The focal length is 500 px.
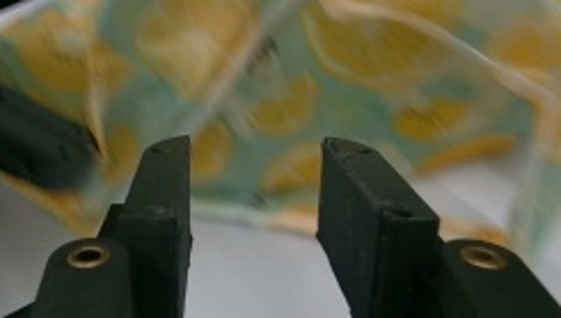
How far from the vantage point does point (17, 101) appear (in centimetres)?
15.9

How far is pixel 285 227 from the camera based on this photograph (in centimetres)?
22.2

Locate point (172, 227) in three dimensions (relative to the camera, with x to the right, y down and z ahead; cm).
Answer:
(-1.6, 1.0, 7.1)

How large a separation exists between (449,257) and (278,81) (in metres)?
0.15

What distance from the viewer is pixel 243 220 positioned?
0.739 feet

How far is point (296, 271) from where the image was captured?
0.21m

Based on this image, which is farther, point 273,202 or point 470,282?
point 273,202

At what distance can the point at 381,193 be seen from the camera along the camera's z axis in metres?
0.08

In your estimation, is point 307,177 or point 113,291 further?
point 307,177

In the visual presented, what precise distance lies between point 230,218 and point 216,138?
1.49 inches

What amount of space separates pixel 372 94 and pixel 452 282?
15.2 cm

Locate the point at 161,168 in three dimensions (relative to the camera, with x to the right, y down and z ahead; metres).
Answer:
(-0.022, 0.002, 0.089)

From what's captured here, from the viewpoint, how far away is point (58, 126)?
162 millimetres

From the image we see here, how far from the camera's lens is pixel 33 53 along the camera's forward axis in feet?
0.65

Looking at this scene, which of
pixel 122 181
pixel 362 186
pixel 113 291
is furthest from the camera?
pixel 122 181

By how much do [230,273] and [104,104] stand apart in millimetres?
89

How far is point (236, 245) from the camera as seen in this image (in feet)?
0.71

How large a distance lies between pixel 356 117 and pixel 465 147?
5.1 cm

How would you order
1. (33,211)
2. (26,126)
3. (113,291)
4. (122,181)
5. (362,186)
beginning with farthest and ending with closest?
(33,211)
(122,181)
(26,126)
(362,186)
(113,291)

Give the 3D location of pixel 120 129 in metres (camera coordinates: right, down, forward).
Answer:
(-0.069, -0.013, 0.206)

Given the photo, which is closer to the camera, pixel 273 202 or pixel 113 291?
pixel 113 291

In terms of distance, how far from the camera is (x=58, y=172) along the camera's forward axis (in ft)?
0.53

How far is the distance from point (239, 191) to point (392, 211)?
15.6 centimetres
